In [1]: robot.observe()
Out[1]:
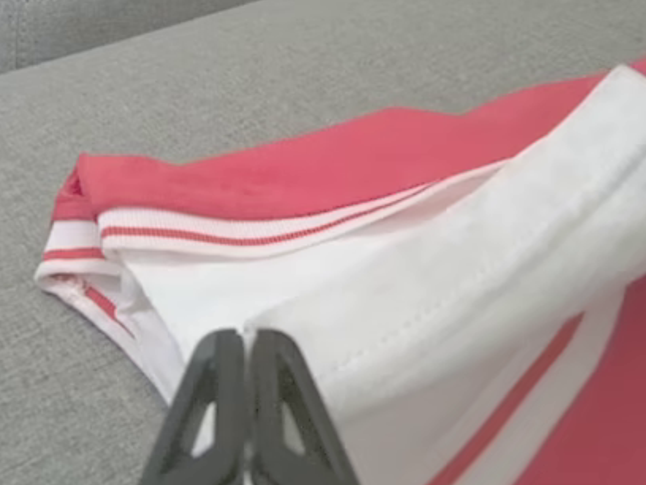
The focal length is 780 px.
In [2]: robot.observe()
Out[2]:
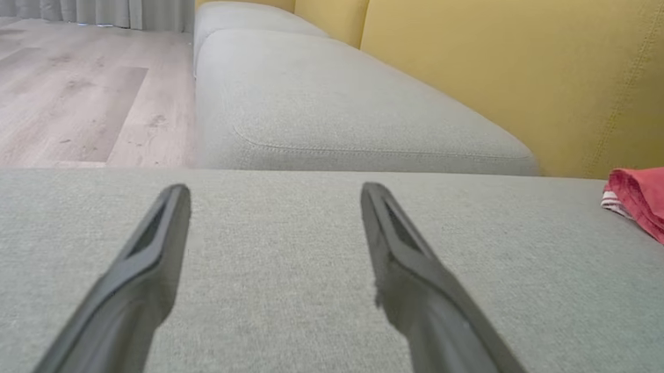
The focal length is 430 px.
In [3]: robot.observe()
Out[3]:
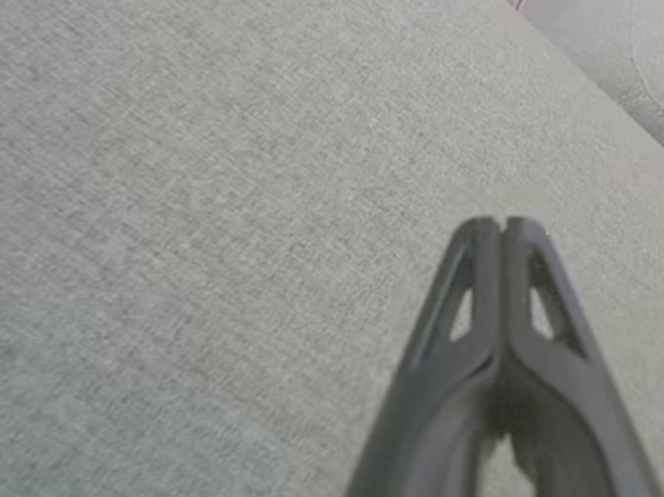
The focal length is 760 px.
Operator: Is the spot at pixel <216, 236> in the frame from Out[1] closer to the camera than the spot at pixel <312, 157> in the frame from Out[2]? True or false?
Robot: true
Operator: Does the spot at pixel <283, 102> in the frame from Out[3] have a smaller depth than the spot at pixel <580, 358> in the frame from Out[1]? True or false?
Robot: false
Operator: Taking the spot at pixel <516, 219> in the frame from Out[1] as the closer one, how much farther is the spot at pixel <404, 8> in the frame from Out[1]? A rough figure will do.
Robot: about 22 centimetres
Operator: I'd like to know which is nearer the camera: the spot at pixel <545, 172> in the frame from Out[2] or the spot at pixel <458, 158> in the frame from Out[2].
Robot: the spot at pixel <458, 158> in the frame from Out[2]
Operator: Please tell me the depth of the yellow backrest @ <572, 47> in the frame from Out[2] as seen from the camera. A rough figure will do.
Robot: about 78 centimetres
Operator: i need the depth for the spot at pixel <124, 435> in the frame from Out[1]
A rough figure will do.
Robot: about 18 centimetres
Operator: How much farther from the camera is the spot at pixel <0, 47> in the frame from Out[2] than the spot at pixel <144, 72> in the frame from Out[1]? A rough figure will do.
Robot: 178 centimetres
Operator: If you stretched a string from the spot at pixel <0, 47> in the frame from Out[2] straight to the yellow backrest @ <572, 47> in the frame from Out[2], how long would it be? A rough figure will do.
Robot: about 267 centimetres
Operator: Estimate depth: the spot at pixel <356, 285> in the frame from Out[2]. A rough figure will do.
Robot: about 28 centimetres
